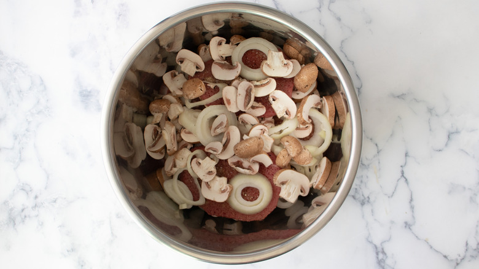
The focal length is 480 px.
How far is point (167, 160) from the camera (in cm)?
54.3
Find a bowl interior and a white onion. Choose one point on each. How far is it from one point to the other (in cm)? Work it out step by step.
Bowl interior: pixel (145, 172), depth ~ 52.4 cm
White onion: pixel (253, 183), depth ~ 54.0 cm
Difference in the image plane ~ 11.9 cm
Depth difference = 54.0 - 52.4 = 1.6 cm
Total distance = sqrt(difference in the image plane**2 + depth difference**2) = sqrt(11.9**2 + 1.6**2) = 12.0 cm
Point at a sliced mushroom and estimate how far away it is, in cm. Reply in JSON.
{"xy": [291, 184], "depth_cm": 52.4}
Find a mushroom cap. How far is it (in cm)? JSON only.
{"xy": [306, 77], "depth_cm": 51.0}
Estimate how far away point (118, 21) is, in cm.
55.5
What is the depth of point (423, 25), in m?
0.541
